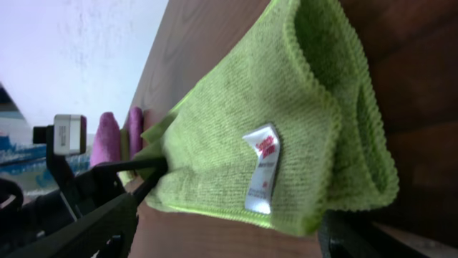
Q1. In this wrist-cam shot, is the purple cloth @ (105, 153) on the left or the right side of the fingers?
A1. left

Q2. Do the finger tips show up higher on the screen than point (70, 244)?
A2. yes

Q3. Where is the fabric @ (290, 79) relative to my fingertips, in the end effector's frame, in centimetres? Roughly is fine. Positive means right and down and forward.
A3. +2, -5, +1

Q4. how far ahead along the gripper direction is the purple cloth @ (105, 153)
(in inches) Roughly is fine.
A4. 13

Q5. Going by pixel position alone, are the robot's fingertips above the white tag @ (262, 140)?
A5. no

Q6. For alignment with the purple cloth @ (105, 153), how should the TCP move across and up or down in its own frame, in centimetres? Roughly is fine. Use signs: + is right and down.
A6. -24, +17

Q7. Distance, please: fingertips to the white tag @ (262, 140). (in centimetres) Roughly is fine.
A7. 4

